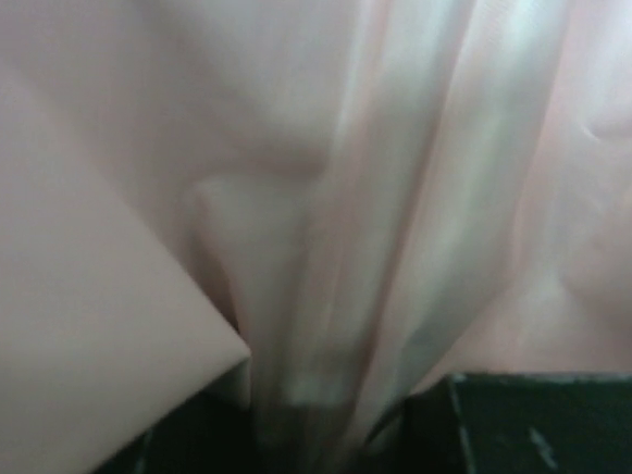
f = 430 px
farther of point (234, 154) and point (165, 468) = point (234, 154)
shallower of point (461, 432) and point (299, 87) = point (461, 432)
point (491, 428) range from camera (centimeters) = 3.1
point (243, 61) depth value (centimeters) = 8.6
line length point (287, 84) to point (243, 61) (centimeters) = 1.0
depth to point (287, 84) (centimeters) = 8.5
